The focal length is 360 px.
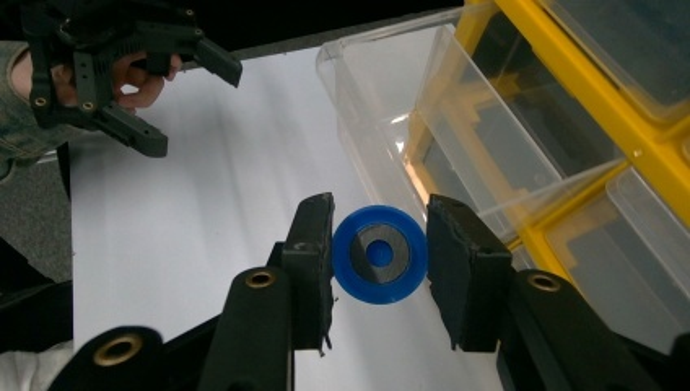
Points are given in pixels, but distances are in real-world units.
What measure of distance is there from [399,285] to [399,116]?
0.200m

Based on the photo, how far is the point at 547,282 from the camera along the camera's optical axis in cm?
6.7

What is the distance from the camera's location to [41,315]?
41.9cm

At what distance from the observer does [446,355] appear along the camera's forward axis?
0.997 ft

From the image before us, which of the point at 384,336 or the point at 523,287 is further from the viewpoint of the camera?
the point at 384,336

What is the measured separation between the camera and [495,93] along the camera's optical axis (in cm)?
17.8

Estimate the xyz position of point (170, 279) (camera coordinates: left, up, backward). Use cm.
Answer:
(15.8, -7.6, -31.9)

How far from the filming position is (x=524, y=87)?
249 mm

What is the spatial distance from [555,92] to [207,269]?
311 mm

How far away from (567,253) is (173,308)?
1.006ft

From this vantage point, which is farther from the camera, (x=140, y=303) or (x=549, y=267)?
(x=140, y=303)

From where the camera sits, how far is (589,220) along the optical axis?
0.633 feet

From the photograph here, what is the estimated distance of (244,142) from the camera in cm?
39.3

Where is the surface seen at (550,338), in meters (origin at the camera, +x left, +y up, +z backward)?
(-0.031, -0.021, -0.053)

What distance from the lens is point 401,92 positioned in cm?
24.4

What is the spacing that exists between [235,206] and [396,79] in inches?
8.29

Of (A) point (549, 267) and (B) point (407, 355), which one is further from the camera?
(B) point (407, 355)

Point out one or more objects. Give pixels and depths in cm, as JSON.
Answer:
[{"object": "open drawer", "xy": [383, 105], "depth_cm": 24.7}, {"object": "small blue disc", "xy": [378, 253], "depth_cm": 8.8}]
